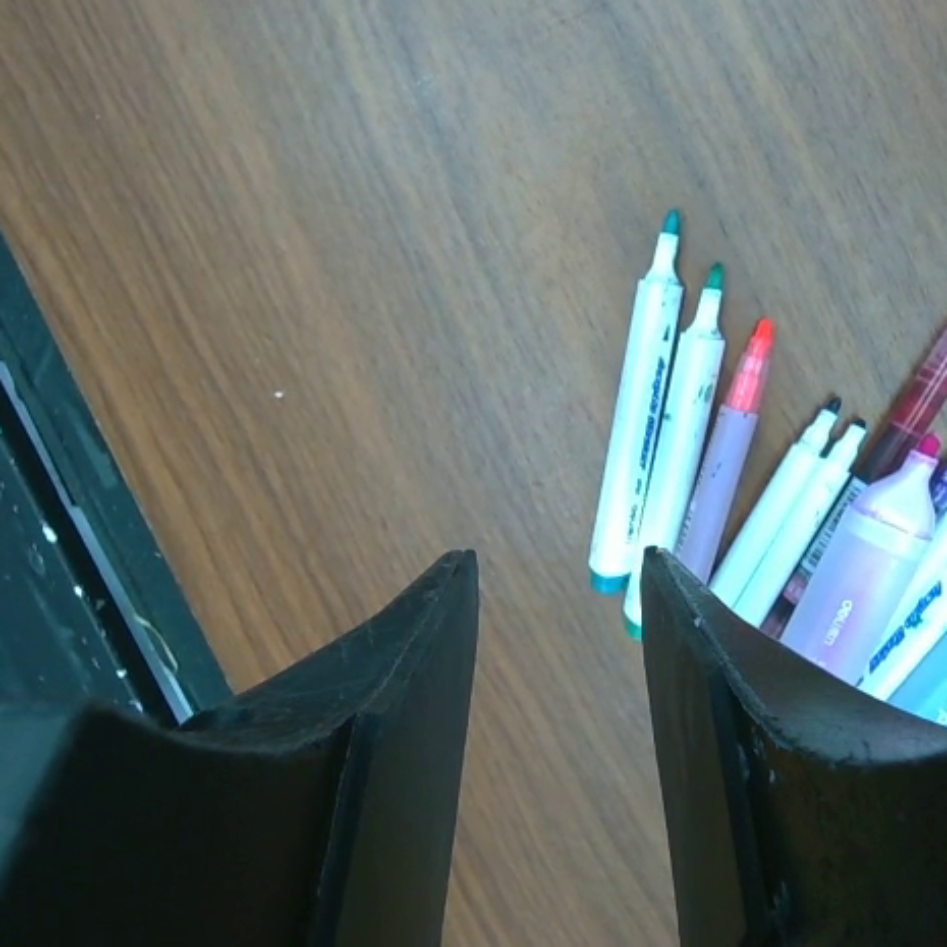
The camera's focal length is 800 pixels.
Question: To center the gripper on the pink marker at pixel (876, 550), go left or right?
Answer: Right

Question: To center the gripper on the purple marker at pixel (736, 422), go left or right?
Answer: Right

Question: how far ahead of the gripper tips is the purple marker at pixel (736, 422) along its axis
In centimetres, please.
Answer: 7 cm

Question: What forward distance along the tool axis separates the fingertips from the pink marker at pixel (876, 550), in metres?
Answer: 0.04 m

